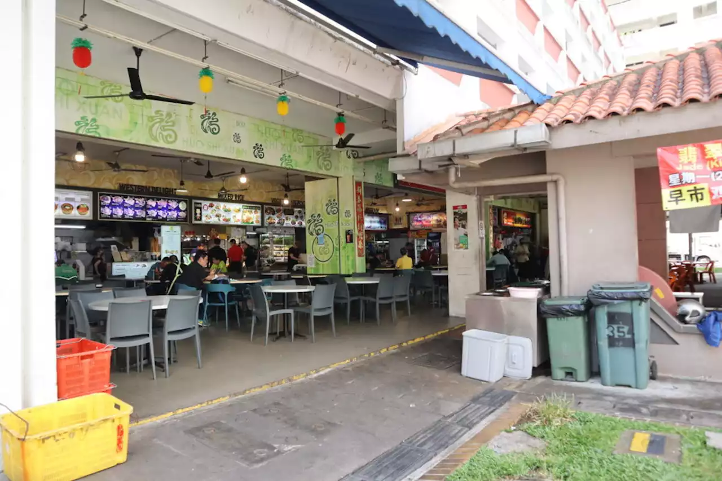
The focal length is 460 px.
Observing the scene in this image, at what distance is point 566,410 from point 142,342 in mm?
4269

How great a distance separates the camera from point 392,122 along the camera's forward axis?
895 centimetres

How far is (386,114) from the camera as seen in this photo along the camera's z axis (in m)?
8.91

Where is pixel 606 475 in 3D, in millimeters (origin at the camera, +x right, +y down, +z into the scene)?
(1547, 1485, 2902)

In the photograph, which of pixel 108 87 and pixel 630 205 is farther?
pixel 108 87

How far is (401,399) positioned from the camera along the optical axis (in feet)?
14.8

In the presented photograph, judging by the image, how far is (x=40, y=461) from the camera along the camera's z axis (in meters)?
2.80

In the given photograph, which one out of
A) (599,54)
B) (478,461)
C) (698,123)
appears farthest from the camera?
(599,54)

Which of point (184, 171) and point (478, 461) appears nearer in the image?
point (478, 461)

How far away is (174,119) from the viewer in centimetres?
751

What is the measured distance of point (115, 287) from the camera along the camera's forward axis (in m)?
7.67

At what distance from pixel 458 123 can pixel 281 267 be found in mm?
8763

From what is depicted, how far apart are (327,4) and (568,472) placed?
4605 millimetres

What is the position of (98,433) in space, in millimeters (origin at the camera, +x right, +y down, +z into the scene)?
(-1759, 1296, 3080)

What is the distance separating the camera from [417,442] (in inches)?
140

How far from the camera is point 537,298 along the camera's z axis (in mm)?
5457

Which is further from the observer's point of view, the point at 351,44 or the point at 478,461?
the point at 351,44

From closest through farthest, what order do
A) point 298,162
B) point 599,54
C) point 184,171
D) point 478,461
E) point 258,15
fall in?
1. point 478,461
2. point 258,15
3. point 298,162
4. point 184,171
5. point 599,54

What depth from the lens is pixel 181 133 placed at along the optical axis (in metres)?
7.62

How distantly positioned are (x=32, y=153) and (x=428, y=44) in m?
3.97

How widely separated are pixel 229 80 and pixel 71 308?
379 centimetres

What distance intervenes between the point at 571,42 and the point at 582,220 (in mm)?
11224

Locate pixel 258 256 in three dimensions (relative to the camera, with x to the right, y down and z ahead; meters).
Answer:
(-3.18, 0.49, 14.27)
